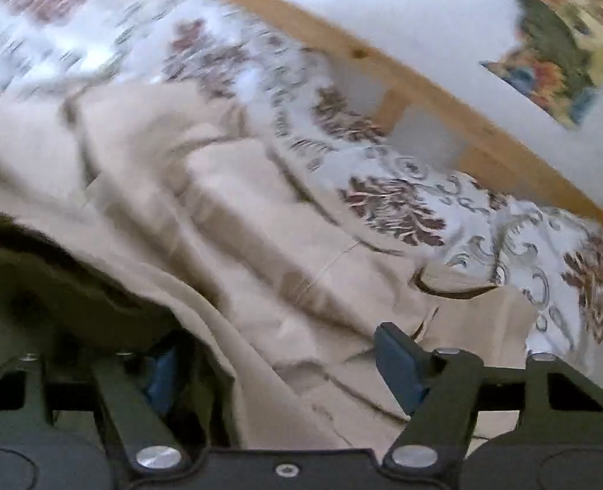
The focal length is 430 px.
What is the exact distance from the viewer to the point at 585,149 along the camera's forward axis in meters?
0.754

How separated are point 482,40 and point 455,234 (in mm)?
450

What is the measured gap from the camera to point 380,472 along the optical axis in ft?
0.182

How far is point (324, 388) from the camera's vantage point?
0.290m

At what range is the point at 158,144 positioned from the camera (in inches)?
17.68

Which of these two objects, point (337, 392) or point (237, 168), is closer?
point (337, 392)

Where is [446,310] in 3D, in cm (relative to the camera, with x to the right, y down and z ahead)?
(16.0, 7.3, 45.9)

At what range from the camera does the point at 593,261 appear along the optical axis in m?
0.580

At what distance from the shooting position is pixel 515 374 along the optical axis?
3.25 inches

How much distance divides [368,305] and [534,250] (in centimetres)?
37.5

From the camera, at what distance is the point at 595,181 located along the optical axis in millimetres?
764

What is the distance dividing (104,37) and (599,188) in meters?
0.956

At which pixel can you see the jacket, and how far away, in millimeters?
(223,232), 342 millimeters

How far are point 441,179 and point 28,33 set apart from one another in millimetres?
692

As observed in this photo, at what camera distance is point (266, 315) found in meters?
0.296

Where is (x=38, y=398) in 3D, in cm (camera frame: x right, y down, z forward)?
(-4.8, 2.9, 6.6)

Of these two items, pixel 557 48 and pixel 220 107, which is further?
pixel 557 48

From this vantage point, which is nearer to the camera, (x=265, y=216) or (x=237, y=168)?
(x=265, y=216)
